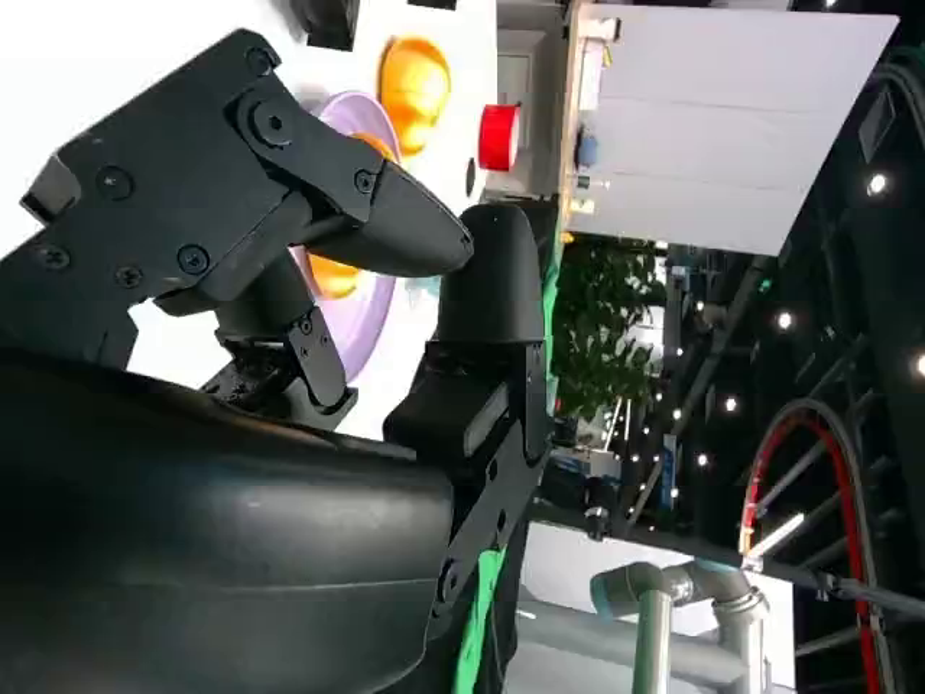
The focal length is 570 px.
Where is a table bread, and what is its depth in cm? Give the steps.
Location: (414, 74)
Opposite edges: (415, 36), (415, 155)
Apparent size = 155 - 36 = 119 px
Real size ≈ 9.0 cm
Depth = focal length × real size / apparent size = 570 × 9.0 / 119 = 43.1 cm
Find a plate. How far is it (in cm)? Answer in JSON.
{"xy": [362, 326], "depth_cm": 44.9}
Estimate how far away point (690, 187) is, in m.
2.42
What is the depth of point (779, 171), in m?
2.29
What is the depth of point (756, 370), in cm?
481.5
